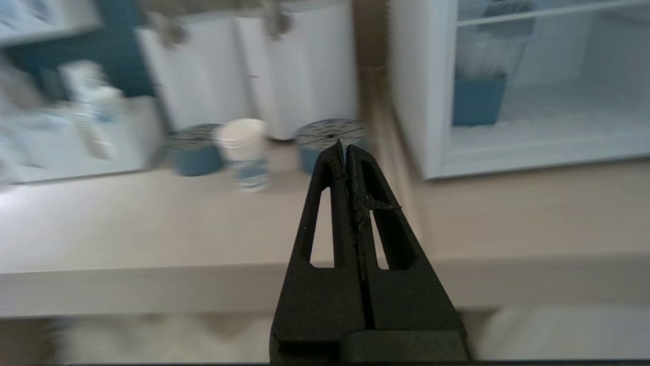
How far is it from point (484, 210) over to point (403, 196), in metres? 0.108
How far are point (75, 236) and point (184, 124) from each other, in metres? 0.287
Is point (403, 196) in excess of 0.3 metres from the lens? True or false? True.
